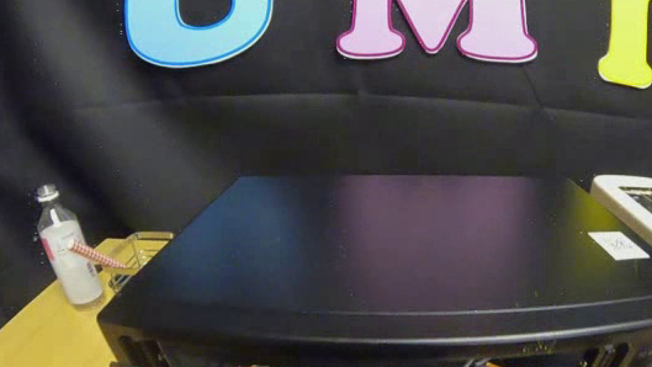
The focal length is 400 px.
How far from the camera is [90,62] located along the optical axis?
0.633 m

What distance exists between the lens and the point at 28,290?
0.681m

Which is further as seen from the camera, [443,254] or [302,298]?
[443,254]

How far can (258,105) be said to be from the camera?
0.676 metres

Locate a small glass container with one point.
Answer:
[143, 248]

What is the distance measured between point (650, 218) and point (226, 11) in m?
0.699

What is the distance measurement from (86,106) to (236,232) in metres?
0.606

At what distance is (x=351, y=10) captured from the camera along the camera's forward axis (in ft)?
2.060

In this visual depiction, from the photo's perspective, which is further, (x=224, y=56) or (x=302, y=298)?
(x=224, y=56)

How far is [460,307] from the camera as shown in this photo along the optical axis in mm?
159

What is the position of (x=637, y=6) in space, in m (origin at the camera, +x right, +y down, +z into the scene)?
(0.631, -0.454, 0.578)

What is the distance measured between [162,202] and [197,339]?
0.623 m

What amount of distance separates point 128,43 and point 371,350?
0.724 m

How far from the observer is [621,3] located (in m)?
0.581

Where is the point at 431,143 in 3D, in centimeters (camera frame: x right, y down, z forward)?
(18.4, -8.3, 68.9)

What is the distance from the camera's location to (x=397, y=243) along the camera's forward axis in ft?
0.724

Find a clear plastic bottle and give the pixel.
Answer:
(69,260)

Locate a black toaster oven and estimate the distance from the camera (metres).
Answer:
(408, 260), 0.202 metres

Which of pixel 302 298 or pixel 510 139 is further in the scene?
pixel 510 139

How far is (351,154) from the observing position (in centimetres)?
69.8
